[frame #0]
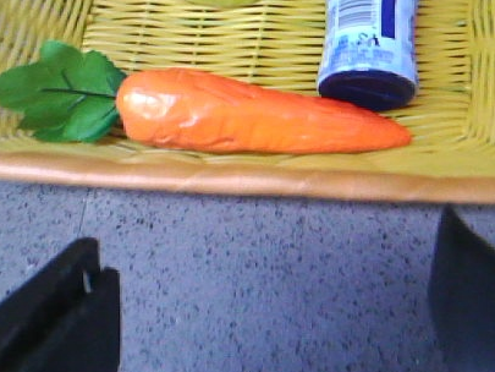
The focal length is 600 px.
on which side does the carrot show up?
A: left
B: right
A
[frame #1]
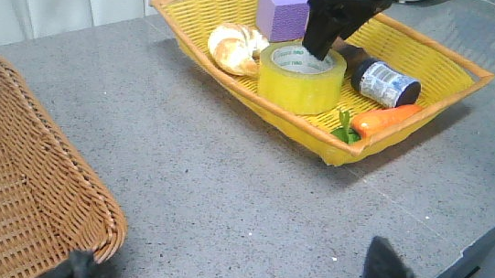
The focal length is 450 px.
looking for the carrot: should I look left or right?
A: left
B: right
B
